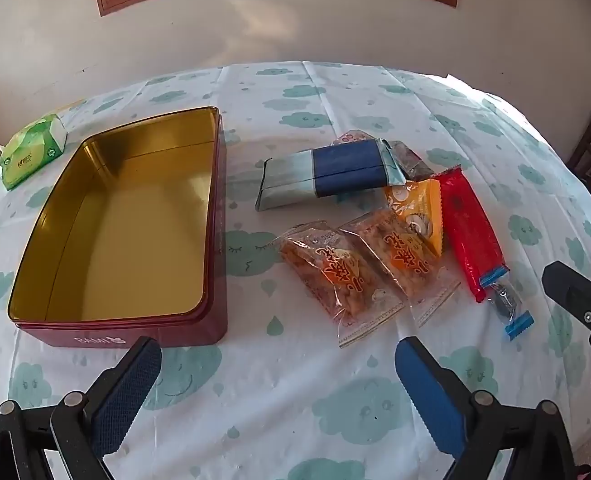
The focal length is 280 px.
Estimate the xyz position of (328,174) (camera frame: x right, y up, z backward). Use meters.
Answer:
(0.027, 0.054, -0.225)

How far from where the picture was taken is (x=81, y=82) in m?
0.912

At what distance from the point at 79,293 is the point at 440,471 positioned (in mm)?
313

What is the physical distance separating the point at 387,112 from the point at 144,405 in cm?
44.8

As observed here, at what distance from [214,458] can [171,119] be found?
1.036 feet

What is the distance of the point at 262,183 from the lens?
24.4 centimetres

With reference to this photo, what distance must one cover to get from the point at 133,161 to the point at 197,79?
27.1cm

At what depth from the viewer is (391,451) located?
130mm

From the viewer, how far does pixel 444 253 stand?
222 mm

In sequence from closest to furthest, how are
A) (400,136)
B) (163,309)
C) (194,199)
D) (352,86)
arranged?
(163,309) < (194,199) < (400,136) < (352,86)

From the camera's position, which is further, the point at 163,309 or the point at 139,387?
the point at 163,309

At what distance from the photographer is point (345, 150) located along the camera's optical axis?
233mm

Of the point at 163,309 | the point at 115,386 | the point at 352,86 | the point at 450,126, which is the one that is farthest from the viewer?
the point at 352,86

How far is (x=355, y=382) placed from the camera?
15.9cm

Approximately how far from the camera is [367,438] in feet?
0.447

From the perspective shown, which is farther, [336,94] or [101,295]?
[336,94]

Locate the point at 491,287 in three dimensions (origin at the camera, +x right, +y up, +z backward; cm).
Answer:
(16.3, -3.6, -18.8)

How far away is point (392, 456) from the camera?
128 millimetres

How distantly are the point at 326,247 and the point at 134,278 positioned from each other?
15.4cm

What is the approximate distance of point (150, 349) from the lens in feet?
0.296

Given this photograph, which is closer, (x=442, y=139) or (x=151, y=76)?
(x=442, y=139)

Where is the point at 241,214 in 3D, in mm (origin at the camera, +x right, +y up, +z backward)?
(-47, 23, -240)

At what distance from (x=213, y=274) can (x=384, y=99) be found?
15.90 inches
